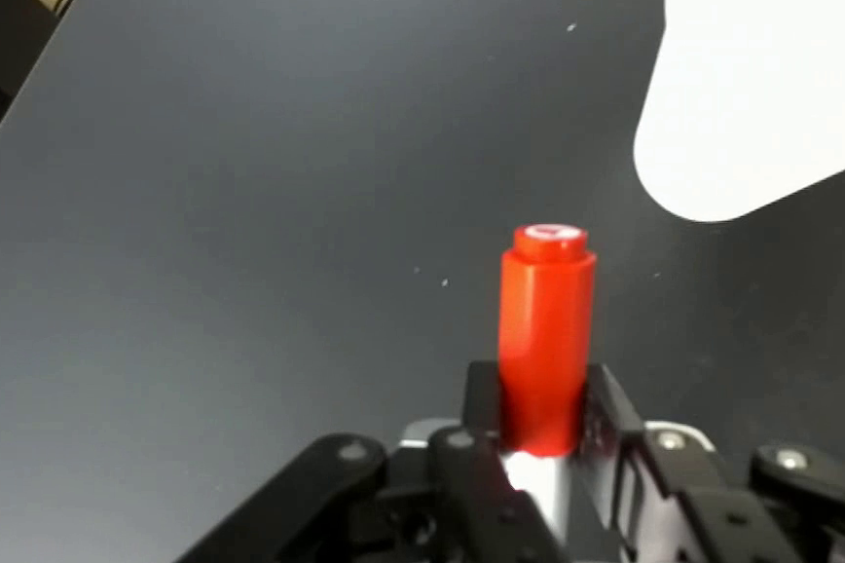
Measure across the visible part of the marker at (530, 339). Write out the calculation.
True span ≈ 2.0 cm
Opposite edges: (498, 338), (589, 342)
Span in pixels = √((589 − 498)² + (342 − 338)²) = 91 px
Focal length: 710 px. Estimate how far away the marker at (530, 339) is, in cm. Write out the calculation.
Distance from the camera = focal length × true span ÷ span in pixels = 710 × 2.0 ÷ 91 = 15.6 cm
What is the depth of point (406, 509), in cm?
11.9
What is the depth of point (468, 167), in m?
0.301
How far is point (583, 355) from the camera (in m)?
0.157
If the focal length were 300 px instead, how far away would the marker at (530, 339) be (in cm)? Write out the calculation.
Distance from the camera = focal length × true span ÷ span in pixels = 300 × 2.0 ÷ 91 = 6.6 cm
